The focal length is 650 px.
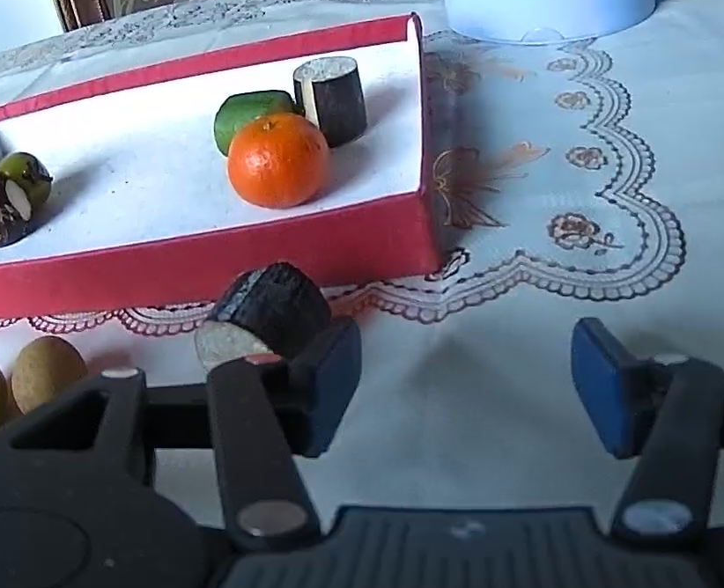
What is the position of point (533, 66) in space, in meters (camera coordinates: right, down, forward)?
(0.097, -0.129, 0.349)

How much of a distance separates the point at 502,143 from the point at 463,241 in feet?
0.244

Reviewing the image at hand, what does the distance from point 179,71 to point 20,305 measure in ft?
0.636

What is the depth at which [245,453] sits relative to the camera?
76mm

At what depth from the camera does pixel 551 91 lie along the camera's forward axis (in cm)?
31.6

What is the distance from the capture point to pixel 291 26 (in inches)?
19.66

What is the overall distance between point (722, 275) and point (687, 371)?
12.8 cm

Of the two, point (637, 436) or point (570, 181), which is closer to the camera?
point (637, 436)

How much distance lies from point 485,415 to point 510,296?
0.049m

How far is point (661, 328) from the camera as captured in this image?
0.605ft

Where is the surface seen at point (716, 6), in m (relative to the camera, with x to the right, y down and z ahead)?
(0.240, -0.190, 0.368)

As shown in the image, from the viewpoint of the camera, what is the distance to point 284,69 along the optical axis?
1.226 ft

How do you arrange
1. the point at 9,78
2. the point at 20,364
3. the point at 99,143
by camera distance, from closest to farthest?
the point at 20,364, the point at 99,143, the point at 9,78

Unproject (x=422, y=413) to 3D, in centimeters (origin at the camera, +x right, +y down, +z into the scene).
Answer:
(1.6, 3.4, 18.5)

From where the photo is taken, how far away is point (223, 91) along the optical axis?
1.259 feet

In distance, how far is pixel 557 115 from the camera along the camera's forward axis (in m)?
0.297

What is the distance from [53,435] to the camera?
0.266ft

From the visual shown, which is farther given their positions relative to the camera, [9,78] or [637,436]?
[9,78]

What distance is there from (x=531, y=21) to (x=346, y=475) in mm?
317

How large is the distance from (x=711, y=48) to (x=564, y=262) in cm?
20.8

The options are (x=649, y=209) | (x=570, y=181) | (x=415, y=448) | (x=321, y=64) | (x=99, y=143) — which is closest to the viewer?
(x=415, y=448)

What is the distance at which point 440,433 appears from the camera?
17.8 centimetres

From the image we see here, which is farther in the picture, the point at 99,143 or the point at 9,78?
the point at 9,78
